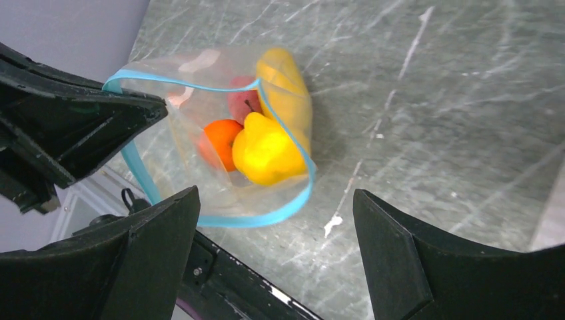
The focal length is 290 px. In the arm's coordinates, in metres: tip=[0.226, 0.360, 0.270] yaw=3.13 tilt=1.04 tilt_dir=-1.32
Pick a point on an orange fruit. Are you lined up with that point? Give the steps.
Orange fruit: at (222, 130)
Going straight down, the gripper lands at: (364, 192)
Error right in the image ≈ -0.175 m
Error up in the image ≈ 0.085 m
Image right, in the arm's axes = (cos(yaw), sin(yaw)) = (cos(3.13), sin(3.13)) = (-1.000, 0.012)
Image up, in the arm's axes = (-sin(yaw), cos(yaw)) = (-0.012, -1.000)
Move = error right * image right + error up * image up = -0.175 * (-1.000, 0.012) + 0.085 * (-0.012, -1.000) = (0.174, -0.087) m
Target = tip + move = (0.226, 0.360) + (0.174, -0.087) = (0.400, 0.273) m
Distance to move = sqrt(0.174^2 + (-0.087)^2) = 0.195 m
Lined up (within 0.02 m)? 0.195 >= 0.02, so no
